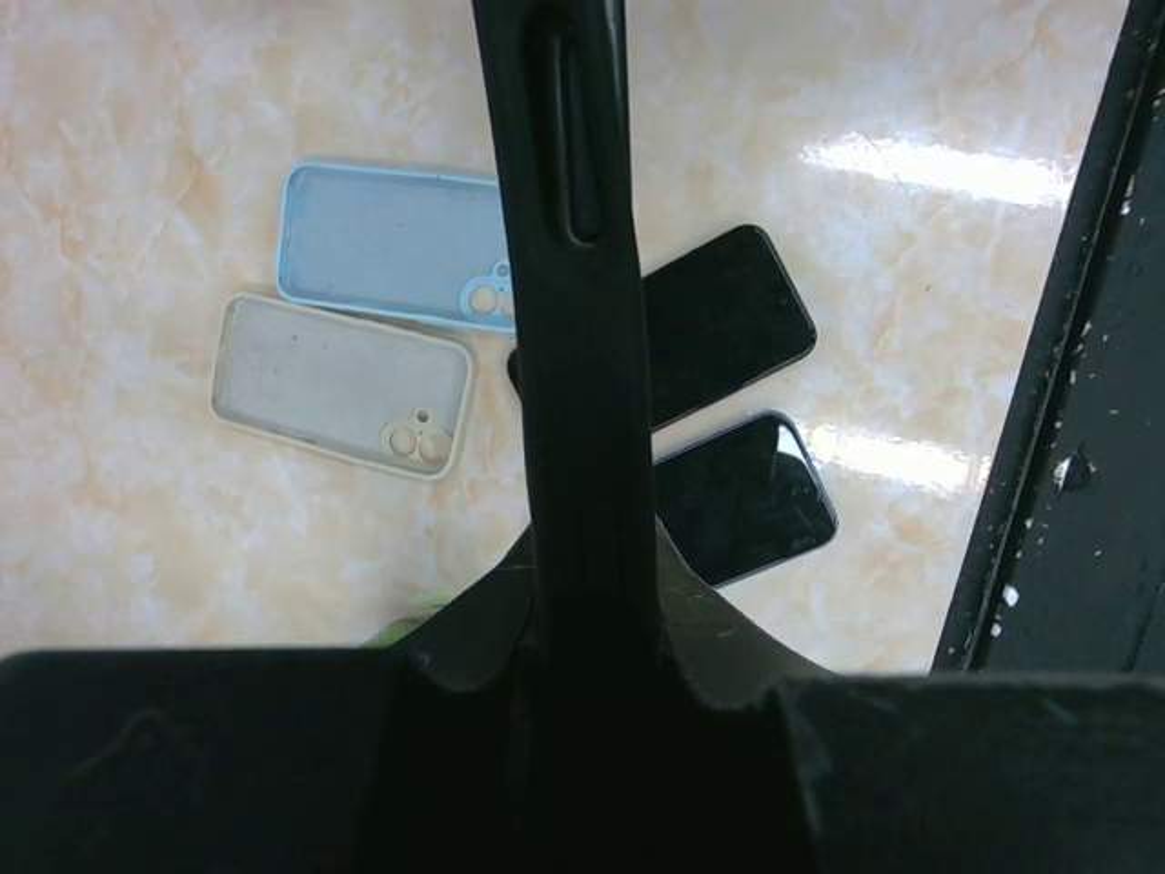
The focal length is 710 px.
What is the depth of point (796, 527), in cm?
34.9
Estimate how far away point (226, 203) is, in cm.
40.0
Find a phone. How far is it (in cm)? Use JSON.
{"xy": [730, 323], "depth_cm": 34.7}
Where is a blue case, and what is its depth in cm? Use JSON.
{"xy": [377, 241], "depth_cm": 38.1}
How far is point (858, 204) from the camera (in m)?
0.339
